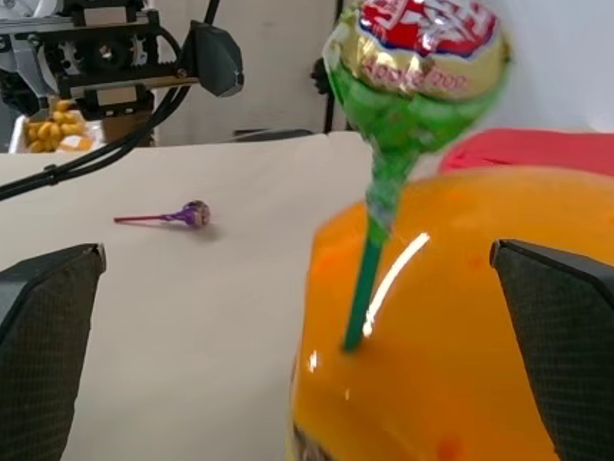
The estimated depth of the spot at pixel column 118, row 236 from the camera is 18.6 inches.
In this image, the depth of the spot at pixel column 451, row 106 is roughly 4.8 inches.
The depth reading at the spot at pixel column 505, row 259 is 4.1 inches.
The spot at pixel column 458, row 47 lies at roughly 4.7 inches from the camera.
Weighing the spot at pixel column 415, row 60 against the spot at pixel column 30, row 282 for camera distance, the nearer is the spot at pixel column 30, row 282.
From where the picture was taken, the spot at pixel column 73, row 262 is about 3.4 inches away.
